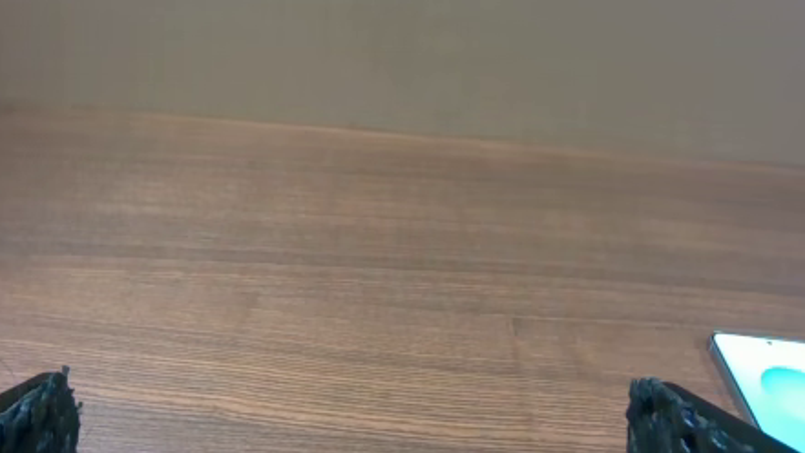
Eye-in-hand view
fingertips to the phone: 34.3 cm
